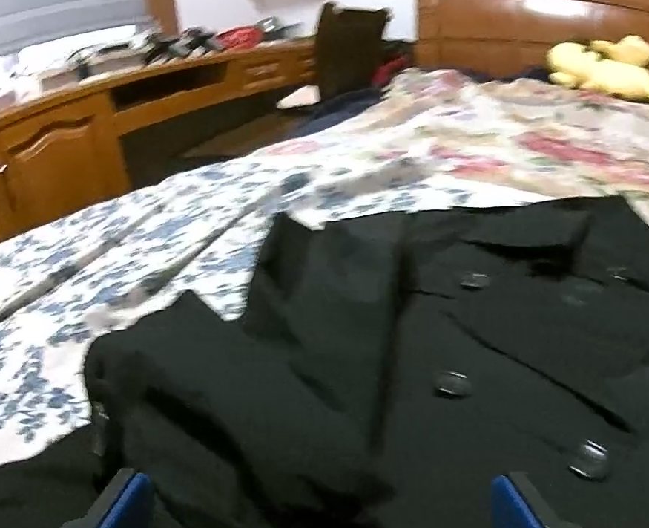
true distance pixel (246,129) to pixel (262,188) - 0.93 meters
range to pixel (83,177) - 1.08 meters
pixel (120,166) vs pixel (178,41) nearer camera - pixel (120,166)
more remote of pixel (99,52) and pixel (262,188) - pixel (99,52)
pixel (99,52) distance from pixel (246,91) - 0.55 meters
